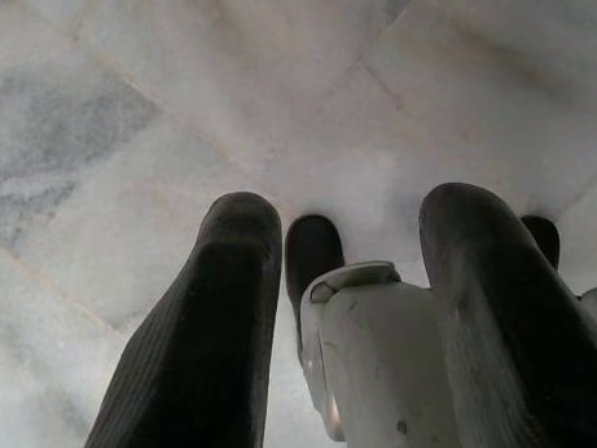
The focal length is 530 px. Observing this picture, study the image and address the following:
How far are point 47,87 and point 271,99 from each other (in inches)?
10.31

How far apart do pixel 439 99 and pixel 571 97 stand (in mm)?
166

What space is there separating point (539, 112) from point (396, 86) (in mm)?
180

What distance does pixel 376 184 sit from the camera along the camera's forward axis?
636 mm

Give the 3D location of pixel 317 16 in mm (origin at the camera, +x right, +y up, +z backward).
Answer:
(23, 248, -613)

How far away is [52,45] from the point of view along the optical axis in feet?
2.006

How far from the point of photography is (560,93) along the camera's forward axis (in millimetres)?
627

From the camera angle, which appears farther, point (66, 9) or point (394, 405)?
point (66, 9)

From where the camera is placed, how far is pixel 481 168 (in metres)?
0.635

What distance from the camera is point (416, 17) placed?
0.615 meters

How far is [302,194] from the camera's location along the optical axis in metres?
0.635

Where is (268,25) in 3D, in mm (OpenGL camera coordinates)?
(-35, 236, -613)

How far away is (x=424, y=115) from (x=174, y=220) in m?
0.326

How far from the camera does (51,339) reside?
0.649 metres

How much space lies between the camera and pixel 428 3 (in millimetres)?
613

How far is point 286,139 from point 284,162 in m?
0.028

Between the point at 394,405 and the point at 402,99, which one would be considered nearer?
the point at 394,405

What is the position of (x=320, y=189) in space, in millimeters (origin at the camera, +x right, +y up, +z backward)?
(27, 42, -635)

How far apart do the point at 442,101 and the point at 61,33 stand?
1.501 feet

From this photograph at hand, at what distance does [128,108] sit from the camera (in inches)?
24.42
